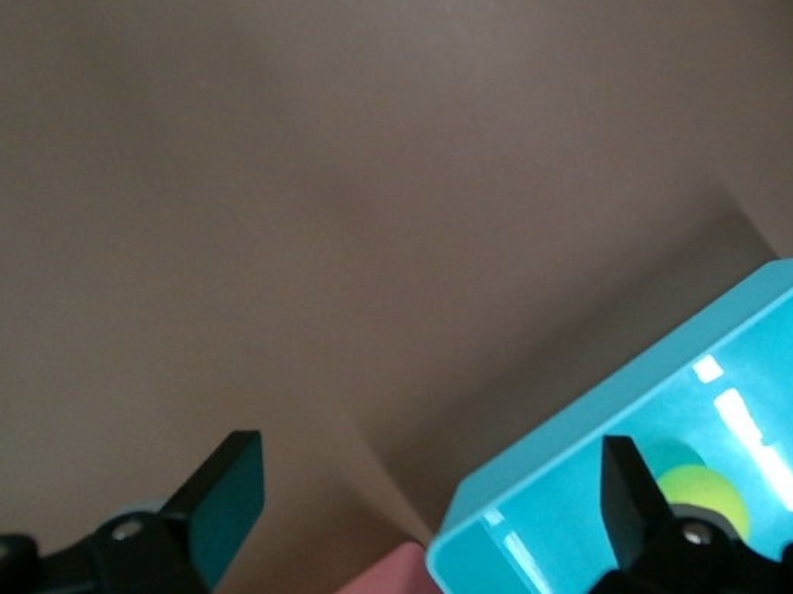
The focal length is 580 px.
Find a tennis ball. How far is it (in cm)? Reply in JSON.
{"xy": [696, 485], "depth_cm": 40.4}
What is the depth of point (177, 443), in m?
0.446
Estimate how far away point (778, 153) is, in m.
0.426
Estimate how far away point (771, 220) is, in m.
0.426
